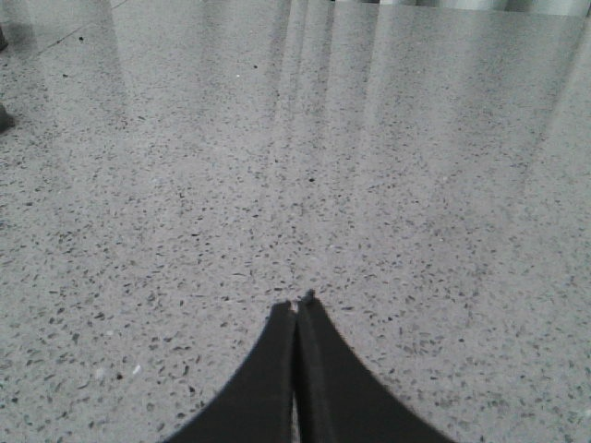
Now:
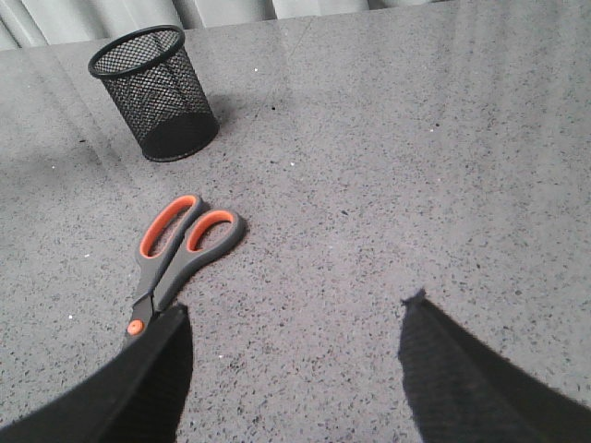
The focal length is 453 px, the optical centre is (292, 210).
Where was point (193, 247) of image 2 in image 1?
out of view
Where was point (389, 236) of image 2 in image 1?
[188, 137]
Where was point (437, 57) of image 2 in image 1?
[263, 27]
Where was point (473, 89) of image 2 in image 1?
[292, 49]
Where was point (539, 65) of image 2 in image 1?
[351, 41]
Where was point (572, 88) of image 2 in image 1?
[376, 56]
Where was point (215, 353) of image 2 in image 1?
out of view
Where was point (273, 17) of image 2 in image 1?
out of view
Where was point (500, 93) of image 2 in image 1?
[316, 54]
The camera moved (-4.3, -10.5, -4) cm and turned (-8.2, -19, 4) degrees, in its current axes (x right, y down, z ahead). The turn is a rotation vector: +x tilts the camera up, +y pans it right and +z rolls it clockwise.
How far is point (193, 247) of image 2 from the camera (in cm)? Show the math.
Same point in image 1: out of view, so can't triangulate
Estimated depth ~ 35.5 cm
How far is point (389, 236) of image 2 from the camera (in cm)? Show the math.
Same point in image 1: (188, 137)
Lens distortion: small
Corrected for the turn = (188, 137) rotated by (8.2, 19, -4) degrees = (332, 73)
Shift in y = 73 - 236 = -163 px
Pixels from centre = 73 - 210 = -137 px
Depth = (focal length * move down - pixels from centre * move ahead) / shift = (453 * (-10.5) - (-137) * (-4)) / (-163) = (-4756.5 - 548) / (-163) = -5304.5 / (-163) = 32.5 cm
